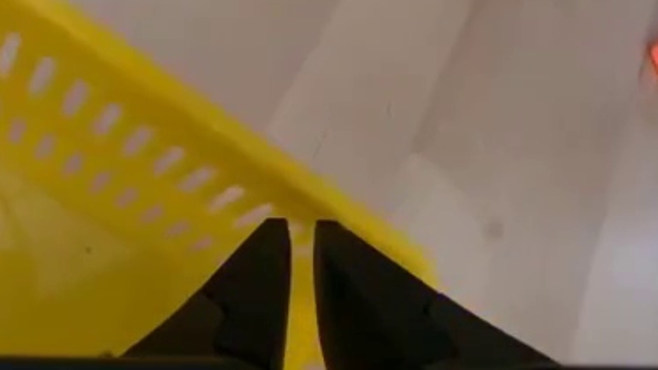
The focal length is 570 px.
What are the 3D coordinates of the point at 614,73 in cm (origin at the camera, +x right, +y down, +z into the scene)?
(12.9, -5.2, 28.0)

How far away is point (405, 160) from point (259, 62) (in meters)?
0.061

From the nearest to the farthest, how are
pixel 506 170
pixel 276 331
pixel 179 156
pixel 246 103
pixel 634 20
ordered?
pixel 276 331
pixel 179 156
pixel 246 103
pixel 506 170
pixel 634 20

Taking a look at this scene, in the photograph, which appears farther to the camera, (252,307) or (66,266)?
(66,266)

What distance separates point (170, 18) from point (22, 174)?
0.061 m

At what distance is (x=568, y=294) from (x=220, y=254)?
0.145m

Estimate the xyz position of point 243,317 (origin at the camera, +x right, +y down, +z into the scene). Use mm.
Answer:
(-10, 15, 67)

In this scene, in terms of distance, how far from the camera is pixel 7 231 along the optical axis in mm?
128

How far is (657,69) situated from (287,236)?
0.270 m

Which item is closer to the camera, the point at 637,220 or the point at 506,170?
the point at 506,170

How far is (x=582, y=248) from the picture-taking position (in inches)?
9.50

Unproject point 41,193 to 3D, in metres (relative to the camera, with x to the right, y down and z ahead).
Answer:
(-0.071, 0.002, 0.133)

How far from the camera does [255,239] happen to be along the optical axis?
0.094 meters

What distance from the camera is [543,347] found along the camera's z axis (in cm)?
21.9

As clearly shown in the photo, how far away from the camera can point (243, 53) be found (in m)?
0.171

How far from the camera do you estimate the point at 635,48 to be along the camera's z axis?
0.966 feet

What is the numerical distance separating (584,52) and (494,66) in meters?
0.061

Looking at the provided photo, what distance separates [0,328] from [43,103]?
0.172 feet

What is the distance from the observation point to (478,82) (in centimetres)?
22.7

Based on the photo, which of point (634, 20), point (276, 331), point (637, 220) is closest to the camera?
point (276, 331)

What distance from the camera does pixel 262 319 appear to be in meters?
0.067

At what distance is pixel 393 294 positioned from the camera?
3.02 inches

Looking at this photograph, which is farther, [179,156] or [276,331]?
[179,156]
